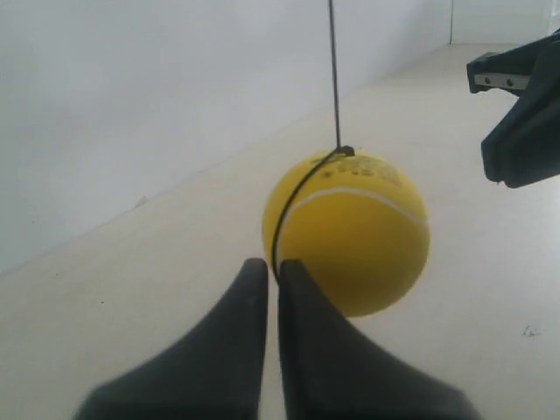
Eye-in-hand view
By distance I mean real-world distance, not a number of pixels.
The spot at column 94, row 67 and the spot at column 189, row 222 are 0.219 m apart.
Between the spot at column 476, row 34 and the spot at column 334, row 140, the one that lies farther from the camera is the spot at column 476, row 34.
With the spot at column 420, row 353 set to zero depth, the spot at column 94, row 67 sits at 0.183 m.
